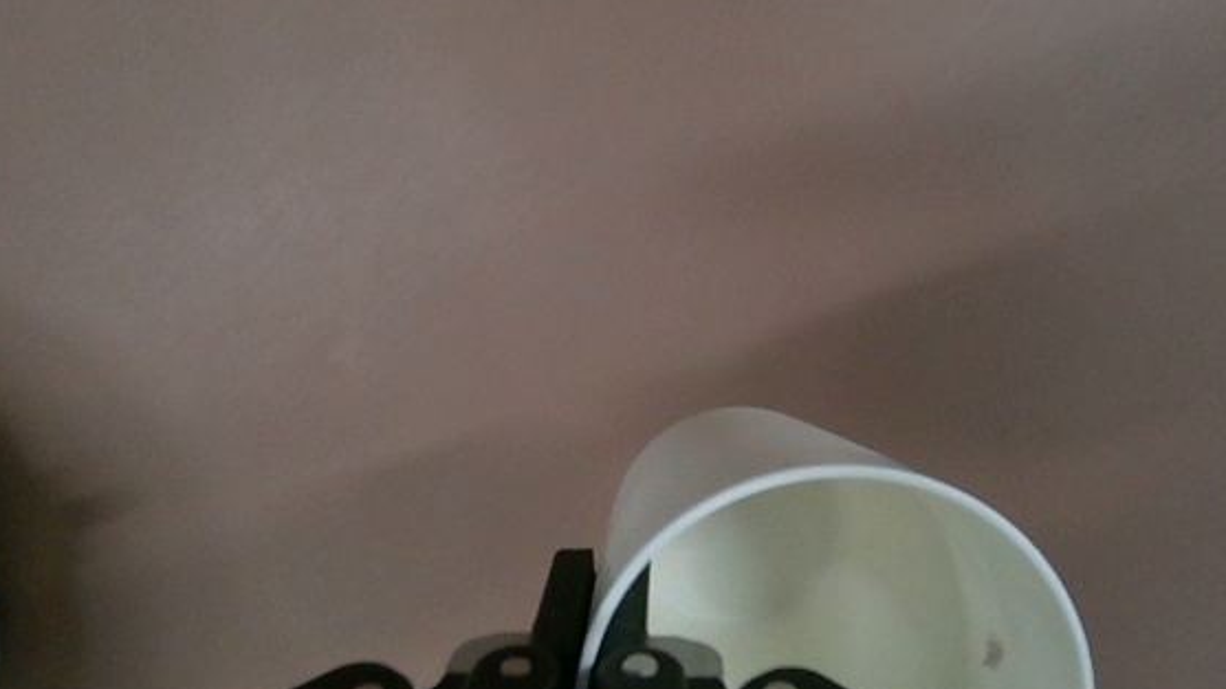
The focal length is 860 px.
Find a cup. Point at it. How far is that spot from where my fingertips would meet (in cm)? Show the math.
Where the fingertips would meet: at (598, 631), depth ≈ 16.4 cm
Cup: at (793, 551), depth ≈ 20.7 cm
Ahead = object depth - fingertip depth = 20.7 - 16.4 = 4.3 cm
Right of the fingertips ≈ 4.5 cm
Down from the fingertips ≈ -0.3 cm
Total distance = sqrt(ahead^2 + right^2 + down^2) = sqrt(4.3^2 + 4.5^2 + (-0.3)^2) = 6.2 cm
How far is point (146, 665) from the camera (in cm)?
34.3
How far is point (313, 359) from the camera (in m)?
0.325
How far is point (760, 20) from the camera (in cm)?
30.9
